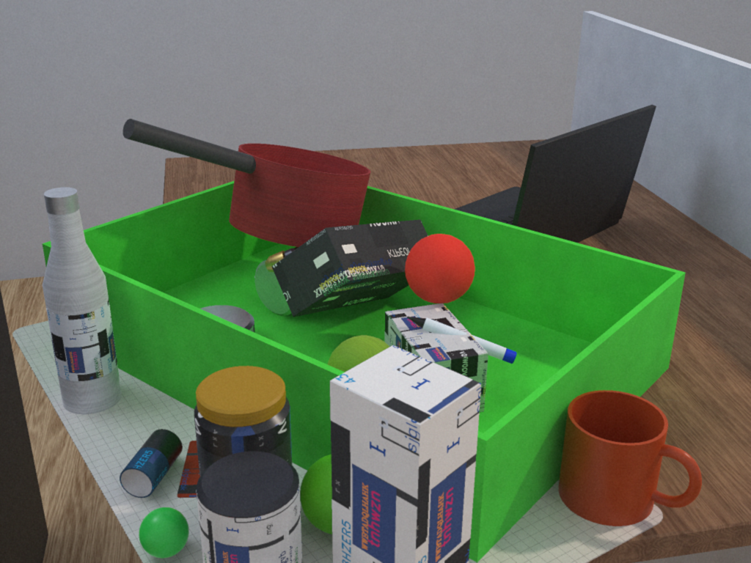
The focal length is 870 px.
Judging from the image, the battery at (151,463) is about seven centimetres long.
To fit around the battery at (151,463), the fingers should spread three centimetres.
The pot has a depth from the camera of one hundred three centimetres.
